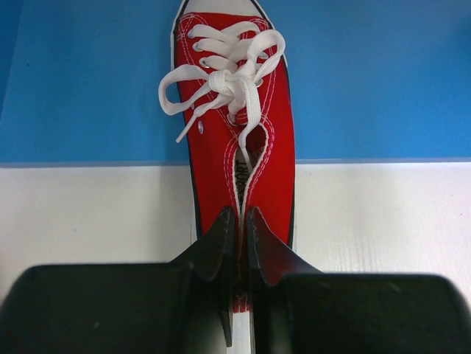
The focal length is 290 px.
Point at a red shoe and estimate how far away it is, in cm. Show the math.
Position in the image: (229, 73)
Edges: (189, 158), (293, 147)
Size in the image = √((293 - 189)² + (158 - 147)²) = 105 px
True size ≈ 6.0 cm
Distance from the camera = focal length × true size / size in the image = 290 × 6.0 / 105 = 16.6 cm
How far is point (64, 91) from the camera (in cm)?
24.1
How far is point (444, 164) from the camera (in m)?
0.255
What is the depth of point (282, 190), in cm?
15.4
